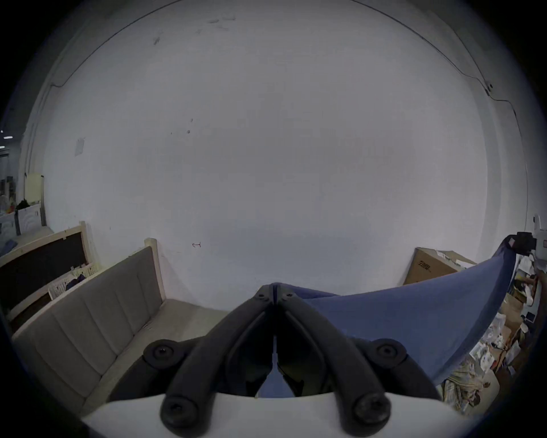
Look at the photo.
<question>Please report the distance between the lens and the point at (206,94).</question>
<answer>23 inches</answer>
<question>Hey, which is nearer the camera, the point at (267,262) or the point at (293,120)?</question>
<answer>the point at (293,120)</answer>
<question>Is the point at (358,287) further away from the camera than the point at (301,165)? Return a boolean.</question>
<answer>true</answer>
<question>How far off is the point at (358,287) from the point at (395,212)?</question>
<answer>18 inches</answer>
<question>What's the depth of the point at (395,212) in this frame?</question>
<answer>28 inches</answer>
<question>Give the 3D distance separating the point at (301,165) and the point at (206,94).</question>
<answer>23 inches</answer>
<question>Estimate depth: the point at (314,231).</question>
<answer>29 inches</answer>
